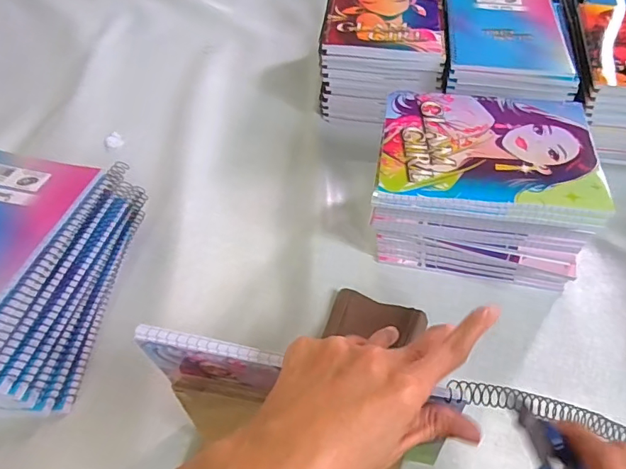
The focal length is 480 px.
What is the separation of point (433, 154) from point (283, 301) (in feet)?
0.68

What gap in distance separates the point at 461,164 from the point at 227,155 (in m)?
0.32

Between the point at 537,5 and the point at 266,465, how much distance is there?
680 mm

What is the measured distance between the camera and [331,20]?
61.2cm

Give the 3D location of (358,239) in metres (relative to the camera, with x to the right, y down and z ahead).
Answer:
(0.052, 0.005, 0.530)

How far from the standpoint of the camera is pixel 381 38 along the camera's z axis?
1.906ft

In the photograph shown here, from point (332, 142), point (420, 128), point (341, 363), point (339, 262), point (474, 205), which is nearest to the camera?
point (341, 363)

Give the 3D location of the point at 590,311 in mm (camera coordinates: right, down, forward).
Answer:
(284, 79, 459)

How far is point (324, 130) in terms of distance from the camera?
64.5 centimetres

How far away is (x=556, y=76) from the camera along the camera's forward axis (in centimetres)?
53.7

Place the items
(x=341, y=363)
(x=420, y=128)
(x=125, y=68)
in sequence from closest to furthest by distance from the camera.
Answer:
(x=341, y=363) < (x=420, y=128) < (x=125, y=68)

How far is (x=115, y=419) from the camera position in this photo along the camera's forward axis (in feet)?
1.39

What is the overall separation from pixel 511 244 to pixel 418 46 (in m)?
0.28

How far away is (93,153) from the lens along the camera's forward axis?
0.63 meters

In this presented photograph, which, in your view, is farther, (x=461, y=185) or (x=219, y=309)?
(x=219, y=309)

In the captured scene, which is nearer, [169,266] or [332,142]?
[169,266]

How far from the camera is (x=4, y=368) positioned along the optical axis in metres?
0.40

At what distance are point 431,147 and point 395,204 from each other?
0.231 ft

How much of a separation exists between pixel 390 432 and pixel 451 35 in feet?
1.71

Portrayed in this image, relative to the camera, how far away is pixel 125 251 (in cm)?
52.8

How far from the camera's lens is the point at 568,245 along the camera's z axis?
418 millimetres

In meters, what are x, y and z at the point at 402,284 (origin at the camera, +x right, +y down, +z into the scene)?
(0.093, 0.051, 0.486)

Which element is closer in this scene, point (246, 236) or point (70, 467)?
point (70, 467)
